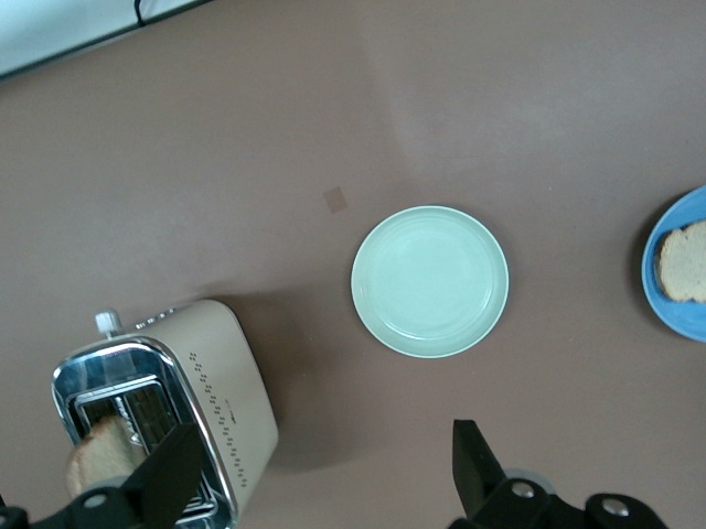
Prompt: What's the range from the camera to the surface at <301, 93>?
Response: Its depth is about 0.547m.

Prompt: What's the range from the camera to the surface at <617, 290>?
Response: Its depth is about 0.548m.

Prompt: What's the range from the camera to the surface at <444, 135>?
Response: Its depth is about 0.538m.

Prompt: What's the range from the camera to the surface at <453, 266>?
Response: Its depth is about 0.556m.

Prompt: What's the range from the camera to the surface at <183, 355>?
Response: Its depth is about 0.449m.

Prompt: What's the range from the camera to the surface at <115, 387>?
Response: Its depth is about 0.438m.

